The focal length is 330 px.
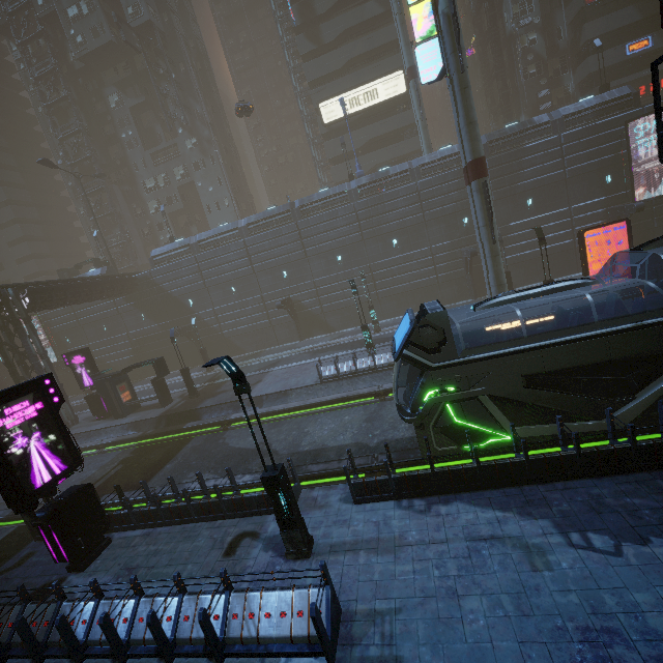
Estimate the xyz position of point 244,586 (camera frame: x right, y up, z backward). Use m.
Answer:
(-2.13, -6.28, -8.16)

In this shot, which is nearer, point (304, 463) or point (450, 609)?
point (450, 609)

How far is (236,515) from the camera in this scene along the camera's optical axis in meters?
10.7

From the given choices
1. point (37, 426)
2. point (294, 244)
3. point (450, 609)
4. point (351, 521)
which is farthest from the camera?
point (294, 244)

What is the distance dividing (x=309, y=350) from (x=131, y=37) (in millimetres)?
45503

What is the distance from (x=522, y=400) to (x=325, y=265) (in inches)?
1049

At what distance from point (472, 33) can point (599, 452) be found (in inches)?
2332

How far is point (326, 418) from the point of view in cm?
1847

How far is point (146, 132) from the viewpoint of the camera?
49.4 meters

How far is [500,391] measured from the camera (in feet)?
31.6

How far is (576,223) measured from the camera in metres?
29.2

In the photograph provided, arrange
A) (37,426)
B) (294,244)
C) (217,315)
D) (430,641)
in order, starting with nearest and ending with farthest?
(430,641) < (37,426) < (294,244) < (217,315)

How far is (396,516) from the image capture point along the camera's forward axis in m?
8.95

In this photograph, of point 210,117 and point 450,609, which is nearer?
point 450,609

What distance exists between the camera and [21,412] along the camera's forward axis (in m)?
9.86

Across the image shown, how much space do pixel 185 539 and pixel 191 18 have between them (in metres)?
67.2

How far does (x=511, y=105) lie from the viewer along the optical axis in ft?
126

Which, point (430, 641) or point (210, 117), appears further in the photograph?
point (210, 117)

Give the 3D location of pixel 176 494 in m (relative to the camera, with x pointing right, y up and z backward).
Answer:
(-5.62, -5.93, -12.04)

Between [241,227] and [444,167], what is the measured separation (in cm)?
2072

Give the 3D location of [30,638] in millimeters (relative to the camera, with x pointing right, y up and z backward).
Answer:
(-6865, -7007, -7562)

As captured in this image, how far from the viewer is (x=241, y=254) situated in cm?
3506

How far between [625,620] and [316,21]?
5417cm
